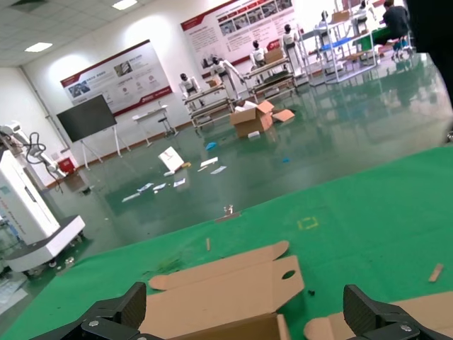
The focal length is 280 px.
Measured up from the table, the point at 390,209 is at 0 centimeters.
